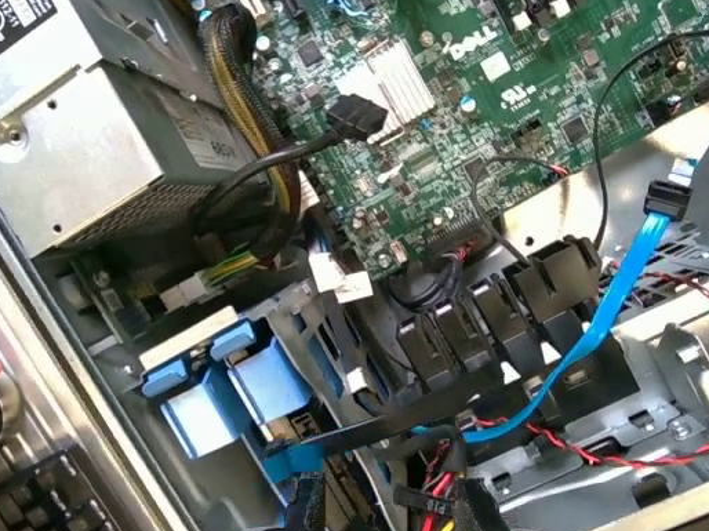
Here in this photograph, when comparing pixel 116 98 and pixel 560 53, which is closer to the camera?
pixel 116 98

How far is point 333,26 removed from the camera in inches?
12.57

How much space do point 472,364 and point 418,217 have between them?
0.105 m

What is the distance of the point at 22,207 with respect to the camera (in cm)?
19.6

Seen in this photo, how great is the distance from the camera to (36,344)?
38.9 centimetres

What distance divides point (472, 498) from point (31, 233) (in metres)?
0.177

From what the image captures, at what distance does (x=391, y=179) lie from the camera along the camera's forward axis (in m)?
0.324

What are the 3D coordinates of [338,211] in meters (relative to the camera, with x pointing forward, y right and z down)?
(0.331, -0.010, -0.032)

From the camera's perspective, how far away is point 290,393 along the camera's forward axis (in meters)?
0.206

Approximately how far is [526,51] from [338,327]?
188mm

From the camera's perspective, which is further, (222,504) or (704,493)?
(222,504)

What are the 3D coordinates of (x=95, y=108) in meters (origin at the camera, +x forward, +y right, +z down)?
(0.189, -0.090, -0.055)

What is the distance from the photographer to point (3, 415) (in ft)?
1.235

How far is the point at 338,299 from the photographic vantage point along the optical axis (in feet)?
0.906

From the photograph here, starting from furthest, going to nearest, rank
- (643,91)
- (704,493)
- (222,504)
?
(643,91) > (222,504) > (704,493)

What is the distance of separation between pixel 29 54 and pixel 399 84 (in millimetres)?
188

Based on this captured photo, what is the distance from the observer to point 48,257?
0.207m
